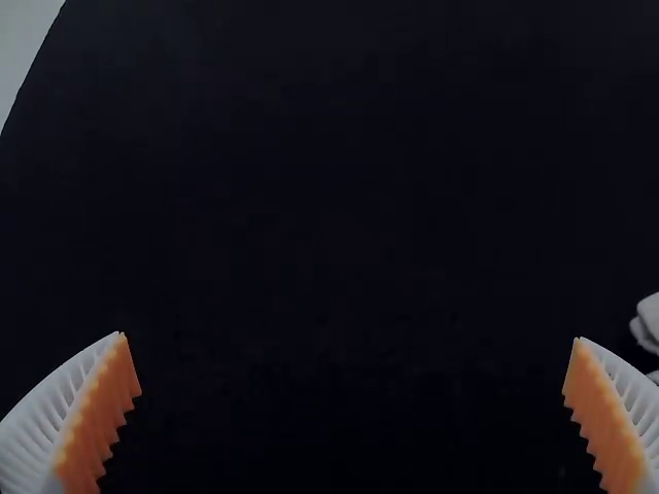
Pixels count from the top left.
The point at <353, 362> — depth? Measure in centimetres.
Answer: 23.8 cm.
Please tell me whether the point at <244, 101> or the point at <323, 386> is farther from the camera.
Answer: The point at <244, 101>.
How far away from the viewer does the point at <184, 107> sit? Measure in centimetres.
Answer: 36.0 cm.
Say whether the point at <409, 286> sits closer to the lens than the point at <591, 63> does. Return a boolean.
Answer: True
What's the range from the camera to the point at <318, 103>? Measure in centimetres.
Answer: 36.3 cm.
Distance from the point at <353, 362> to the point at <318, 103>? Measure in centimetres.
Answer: 19.3 cm.
